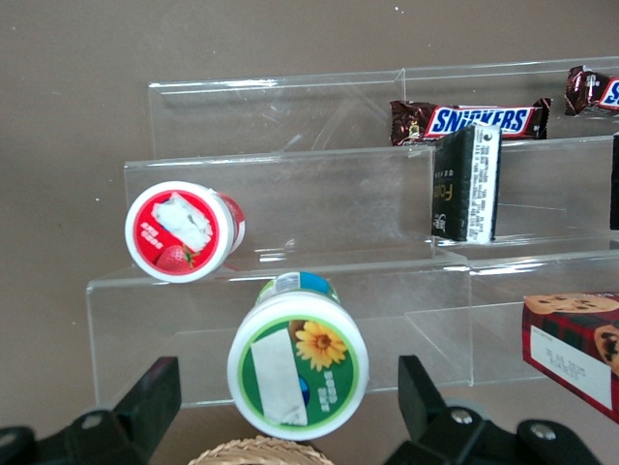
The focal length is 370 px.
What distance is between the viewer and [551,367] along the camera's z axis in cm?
20.0

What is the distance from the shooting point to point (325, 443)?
0.383 metres

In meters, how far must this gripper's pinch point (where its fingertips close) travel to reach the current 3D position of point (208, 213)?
0.089

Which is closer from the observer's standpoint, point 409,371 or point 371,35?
point 409,371

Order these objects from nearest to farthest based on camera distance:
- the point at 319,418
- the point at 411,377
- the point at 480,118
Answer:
the point at 411,377 < the point at 319,418 < the point at 480,118

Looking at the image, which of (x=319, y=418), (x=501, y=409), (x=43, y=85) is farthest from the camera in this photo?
(x=501, y=409)

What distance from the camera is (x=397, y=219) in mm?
301

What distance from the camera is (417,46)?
14.51 inches

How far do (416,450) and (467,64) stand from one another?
388 millimetres

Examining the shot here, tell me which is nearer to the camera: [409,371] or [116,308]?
[409,371]

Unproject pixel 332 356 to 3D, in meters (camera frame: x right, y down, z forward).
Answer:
(0.007, 0.046, 0.139)

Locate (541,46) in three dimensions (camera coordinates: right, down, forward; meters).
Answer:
(0.230, -0.190, 0.374)

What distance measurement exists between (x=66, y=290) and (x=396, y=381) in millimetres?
326

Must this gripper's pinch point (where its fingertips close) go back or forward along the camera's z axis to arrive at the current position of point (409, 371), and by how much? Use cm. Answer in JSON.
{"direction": "back", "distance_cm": 3.2}

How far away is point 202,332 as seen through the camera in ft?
0.745

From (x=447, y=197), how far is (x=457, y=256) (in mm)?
41

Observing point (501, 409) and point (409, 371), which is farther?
point (501, 409)

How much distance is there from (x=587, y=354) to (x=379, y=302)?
0.346 feet

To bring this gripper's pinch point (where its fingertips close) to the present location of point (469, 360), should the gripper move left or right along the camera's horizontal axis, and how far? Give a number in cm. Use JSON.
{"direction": "right", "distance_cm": 10.7}

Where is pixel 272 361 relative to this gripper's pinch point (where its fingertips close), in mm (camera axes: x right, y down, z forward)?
(-6, -6, -17)

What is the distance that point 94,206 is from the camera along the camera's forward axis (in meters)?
0.362

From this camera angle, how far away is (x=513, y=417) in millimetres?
391

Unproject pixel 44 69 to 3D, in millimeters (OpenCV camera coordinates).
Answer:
(-258, -157, 353)

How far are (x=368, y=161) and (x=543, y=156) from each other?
170 millimetres

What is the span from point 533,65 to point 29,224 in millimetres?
526

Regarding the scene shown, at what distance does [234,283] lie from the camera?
227 mm

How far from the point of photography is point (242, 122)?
1.194ft
